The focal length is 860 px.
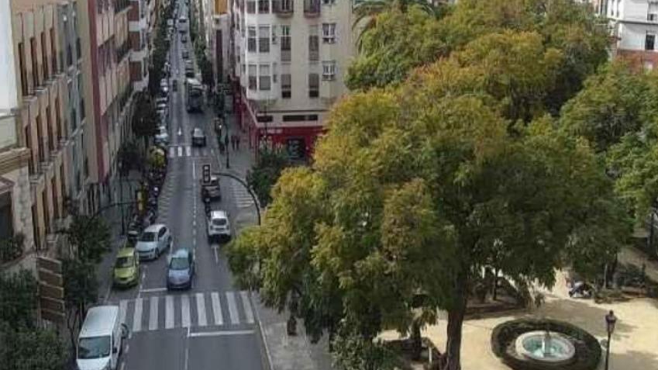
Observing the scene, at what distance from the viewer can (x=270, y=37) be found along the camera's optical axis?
229 ft

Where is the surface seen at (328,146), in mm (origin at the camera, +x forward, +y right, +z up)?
(28970, -26, 1272)

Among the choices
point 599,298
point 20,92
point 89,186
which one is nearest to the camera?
point 20,92

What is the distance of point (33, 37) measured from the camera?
38404 mm

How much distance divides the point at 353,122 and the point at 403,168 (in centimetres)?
294

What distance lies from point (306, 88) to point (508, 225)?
44.8 meters

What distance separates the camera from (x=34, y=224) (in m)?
36.3

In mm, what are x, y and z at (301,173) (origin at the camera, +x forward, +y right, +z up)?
(29900, -965, 402)

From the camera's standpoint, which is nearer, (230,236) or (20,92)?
(20,92)

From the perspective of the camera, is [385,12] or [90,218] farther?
[385,12]

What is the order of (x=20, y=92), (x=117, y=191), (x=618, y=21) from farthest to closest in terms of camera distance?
1. (x=618, y=21)
2. (x=117, y=191)
3. (x=20, y=92)

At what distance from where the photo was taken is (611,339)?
123 feet

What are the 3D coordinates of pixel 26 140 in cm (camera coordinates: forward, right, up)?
(3622, -1269, 185)

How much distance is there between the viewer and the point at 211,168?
242 ft

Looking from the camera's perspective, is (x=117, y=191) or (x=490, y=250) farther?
(x=117, y=191)

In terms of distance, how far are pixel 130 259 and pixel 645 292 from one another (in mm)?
26303

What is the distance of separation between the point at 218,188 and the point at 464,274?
38.7 meters

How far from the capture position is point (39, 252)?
36064 millimetres

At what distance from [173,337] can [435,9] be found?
35.5m

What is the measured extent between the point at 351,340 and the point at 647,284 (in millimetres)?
20291

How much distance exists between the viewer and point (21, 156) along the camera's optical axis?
3332 centimetres

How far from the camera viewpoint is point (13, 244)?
32.7 m

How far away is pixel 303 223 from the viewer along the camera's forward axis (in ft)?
95.5
